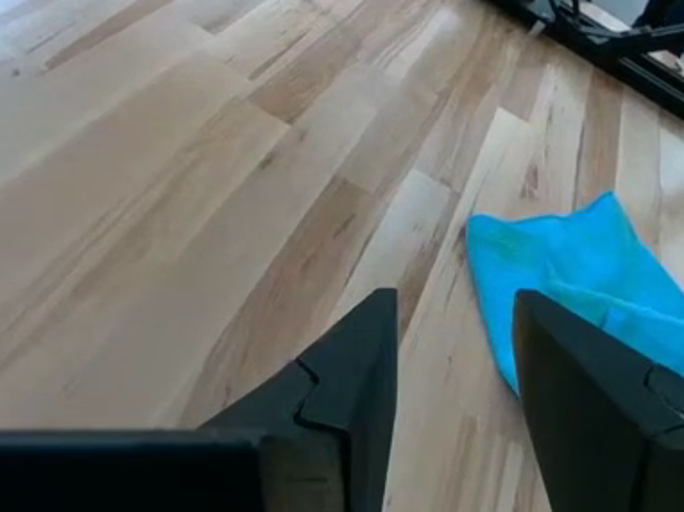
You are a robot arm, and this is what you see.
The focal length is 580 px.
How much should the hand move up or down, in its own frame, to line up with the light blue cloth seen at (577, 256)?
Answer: down: 4.8 inches
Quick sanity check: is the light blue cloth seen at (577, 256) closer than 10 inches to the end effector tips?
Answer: no
